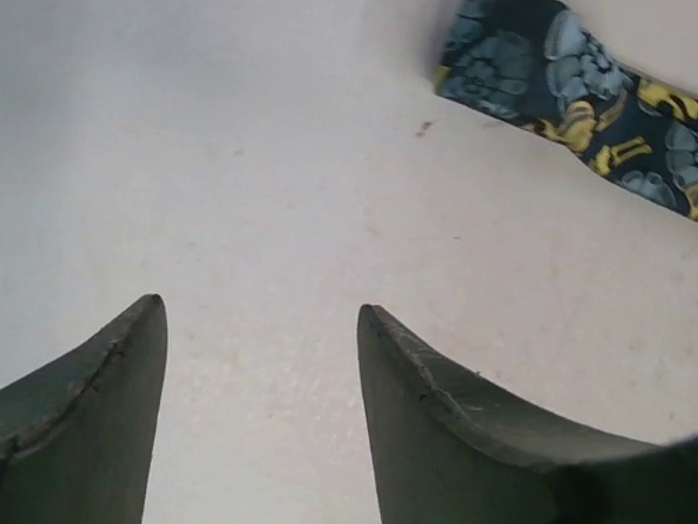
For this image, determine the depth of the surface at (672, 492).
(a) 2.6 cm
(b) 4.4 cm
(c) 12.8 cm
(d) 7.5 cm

(b)

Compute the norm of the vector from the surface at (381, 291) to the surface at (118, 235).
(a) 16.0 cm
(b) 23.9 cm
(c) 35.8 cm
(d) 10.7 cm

(d)

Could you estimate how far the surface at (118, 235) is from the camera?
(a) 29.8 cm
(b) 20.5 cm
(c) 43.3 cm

(b)

